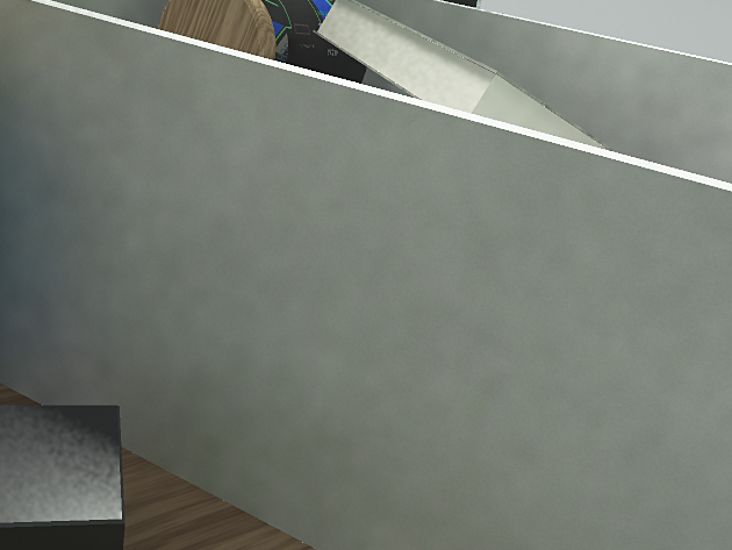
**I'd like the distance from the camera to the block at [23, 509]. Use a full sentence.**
Measured from the camera, the block at [23, 509] is 251 millimeters away.

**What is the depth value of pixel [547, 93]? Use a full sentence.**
In this image, the depth of pixel [547, 93] is roughly 554 millimeters.

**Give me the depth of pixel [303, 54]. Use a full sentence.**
Seen from the camera, pixel [303, 54] lies at a depth of 499 millimeters.

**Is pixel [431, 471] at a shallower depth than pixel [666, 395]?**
nope

